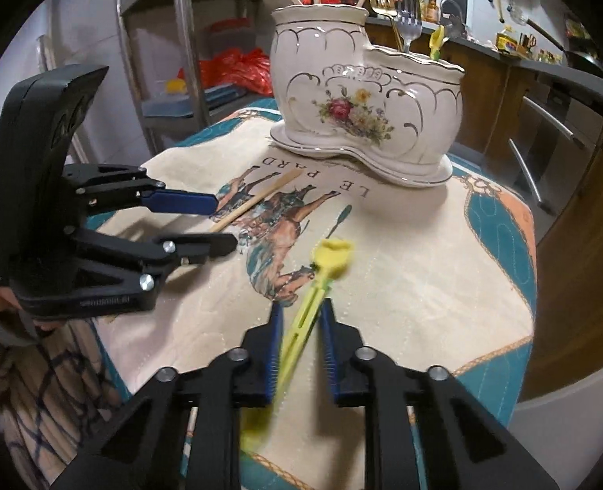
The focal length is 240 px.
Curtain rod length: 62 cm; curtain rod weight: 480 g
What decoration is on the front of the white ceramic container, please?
Flowers, with gold-coloured trim
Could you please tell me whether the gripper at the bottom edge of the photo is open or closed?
Open, at least partly
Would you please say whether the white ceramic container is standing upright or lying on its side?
Standing upright
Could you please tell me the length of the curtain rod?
62 cm
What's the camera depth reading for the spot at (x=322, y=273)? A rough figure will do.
14 cm.
